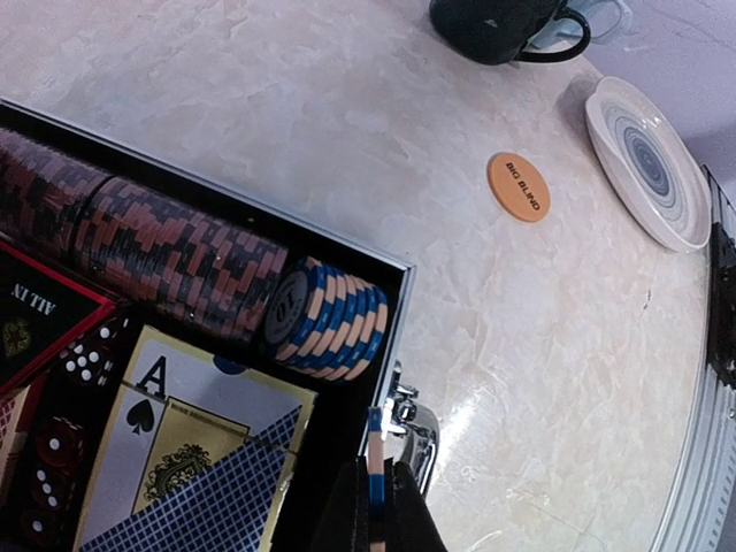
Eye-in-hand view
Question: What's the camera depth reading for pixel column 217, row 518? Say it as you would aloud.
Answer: eleven centimetres

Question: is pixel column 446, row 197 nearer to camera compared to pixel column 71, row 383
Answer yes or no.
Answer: no

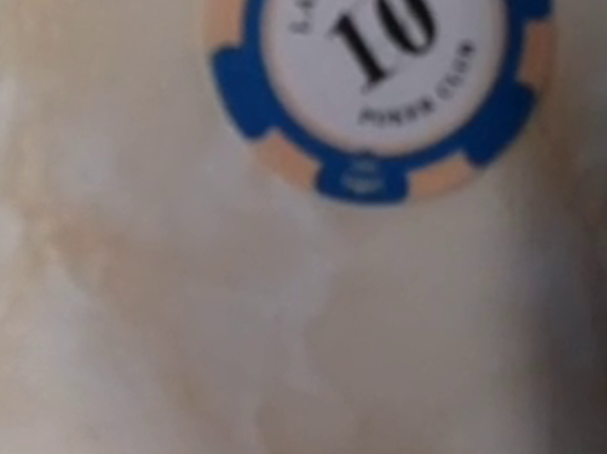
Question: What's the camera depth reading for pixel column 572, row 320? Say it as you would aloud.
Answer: fourteen centimetres

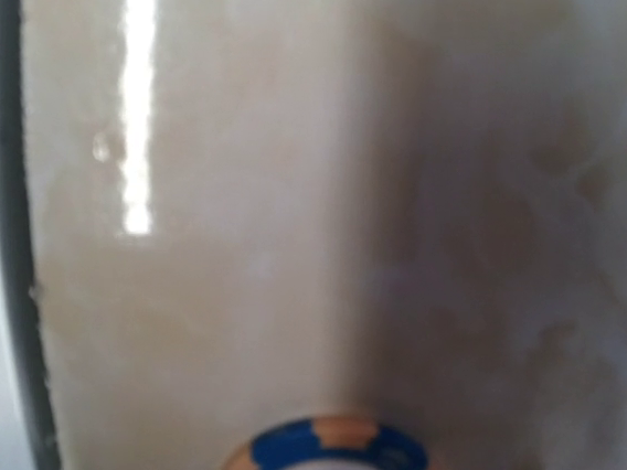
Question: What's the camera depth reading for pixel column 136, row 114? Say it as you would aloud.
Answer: seven centimetres

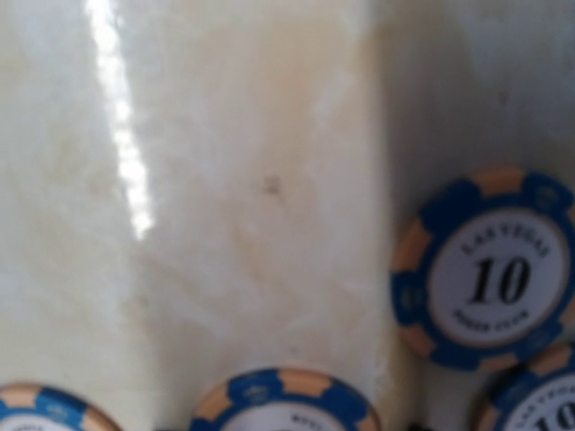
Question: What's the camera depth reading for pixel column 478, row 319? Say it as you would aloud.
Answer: eight centimetres

